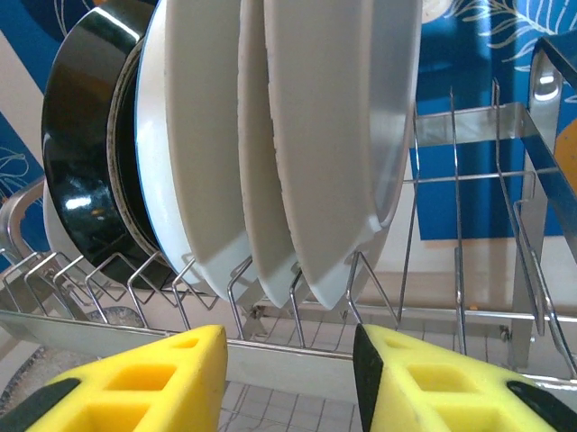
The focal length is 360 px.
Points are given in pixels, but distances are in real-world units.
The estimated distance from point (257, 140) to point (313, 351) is 8.7 centimeters.
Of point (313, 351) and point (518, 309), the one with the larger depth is point (518, 309).
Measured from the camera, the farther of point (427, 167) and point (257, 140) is point (427, 167).
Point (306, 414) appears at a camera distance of 44.6 centimeters.
